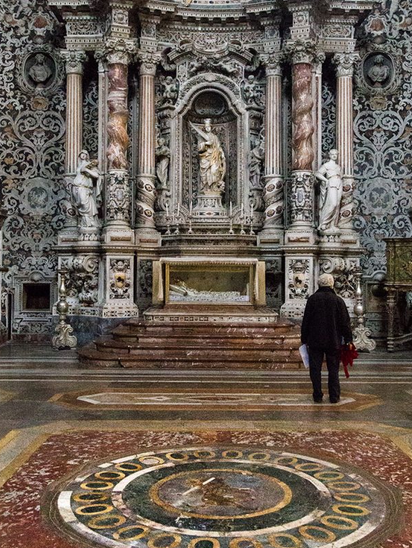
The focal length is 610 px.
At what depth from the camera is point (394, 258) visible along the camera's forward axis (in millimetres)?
11597

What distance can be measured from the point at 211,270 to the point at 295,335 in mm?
2181

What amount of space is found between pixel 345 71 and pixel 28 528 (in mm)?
11359

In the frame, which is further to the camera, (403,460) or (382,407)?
(382,407)

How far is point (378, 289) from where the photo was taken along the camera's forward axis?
13074 millimetres

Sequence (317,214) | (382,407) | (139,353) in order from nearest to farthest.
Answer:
(382,407)
(139,353)
(317,214)

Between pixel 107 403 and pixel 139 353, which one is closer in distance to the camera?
pixel 107 403

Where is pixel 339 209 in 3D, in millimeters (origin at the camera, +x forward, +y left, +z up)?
(12255, -2712, 1305)

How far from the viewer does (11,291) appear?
13.2 meters

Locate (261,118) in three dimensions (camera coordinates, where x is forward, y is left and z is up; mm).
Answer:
(13165, -1220, 3413)

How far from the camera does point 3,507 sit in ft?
12.5

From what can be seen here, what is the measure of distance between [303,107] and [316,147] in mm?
880

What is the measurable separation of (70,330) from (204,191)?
4.14 metres

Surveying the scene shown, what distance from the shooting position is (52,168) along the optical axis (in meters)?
13.3

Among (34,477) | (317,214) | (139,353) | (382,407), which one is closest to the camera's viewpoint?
(34,477)

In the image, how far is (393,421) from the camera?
6033 mm

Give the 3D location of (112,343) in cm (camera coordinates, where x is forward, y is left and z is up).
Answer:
(1037, 158, -117)

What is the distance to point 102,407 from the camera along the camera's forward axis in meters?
6.62

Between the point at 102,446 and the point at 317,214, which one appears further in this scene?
the point at 317,214

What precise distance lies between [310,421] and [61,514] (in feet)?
9.69

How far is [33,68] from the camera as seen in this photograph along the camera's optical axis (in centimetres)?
1327

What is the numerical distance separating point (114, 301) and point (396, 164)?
22.3 ft

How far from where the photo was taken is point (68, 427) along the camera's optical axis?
574 centimetres
